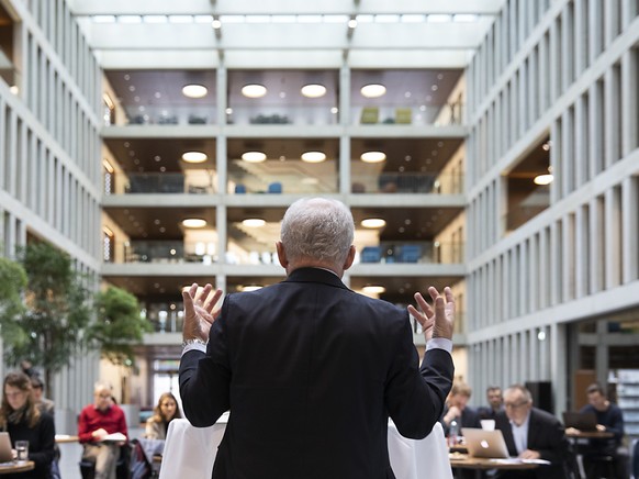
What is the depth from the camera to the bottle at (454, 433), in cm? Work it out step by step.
Edges: (453, 420), (454, 445)
True size across the view ≈ 31.3 cm
Size in the image = √((454 − 453)² + (445 − 420)²) = 25 px
Focal length ≈ 1170 px
Distance = focal length × true size / size in the image = 1170 × 31.3 / 25 = 1464.8 cm
